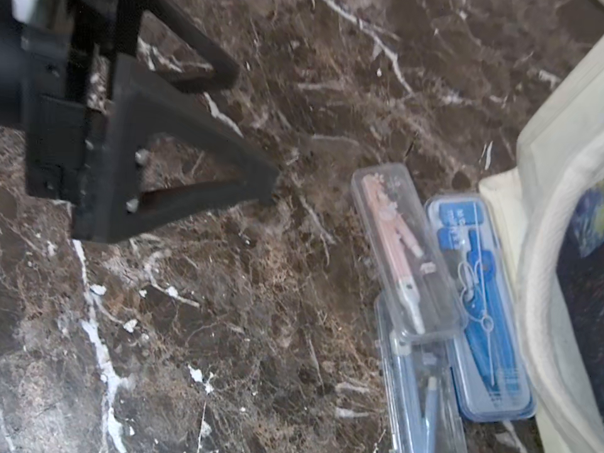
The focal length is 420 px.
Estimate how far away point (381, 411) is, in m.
0.297
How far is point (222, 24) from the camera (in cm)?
40.9
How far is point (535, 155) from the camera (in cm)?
27.5
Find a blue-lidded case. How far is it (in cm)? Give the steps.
Position in the image: (484, 350)
Edges: (451, 193), (499, 419)
Apparent size = sqrt((499 - 451)^2 + (419 - 193)^2) = 231 px
Real size ≈ 15.8 cm
Depth = focal length * real size / apparent size = 420 * 15.8 / 231 = 28.7 cm
